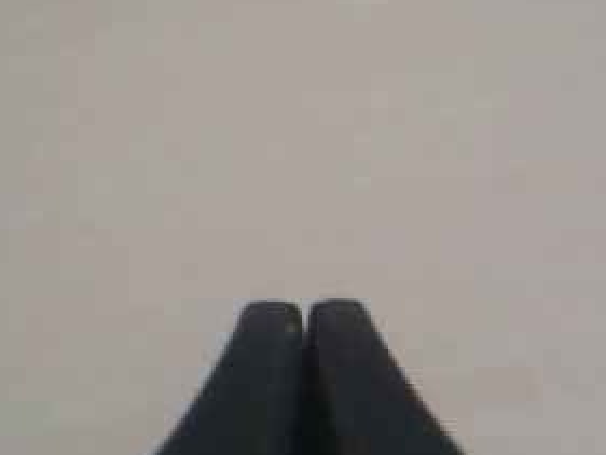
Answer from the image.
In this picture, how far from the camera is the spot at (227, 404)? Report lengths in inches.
about 3.7 inches

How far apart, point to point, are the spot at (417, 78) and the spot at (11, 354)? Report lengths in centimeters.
about 21.4 centimeters

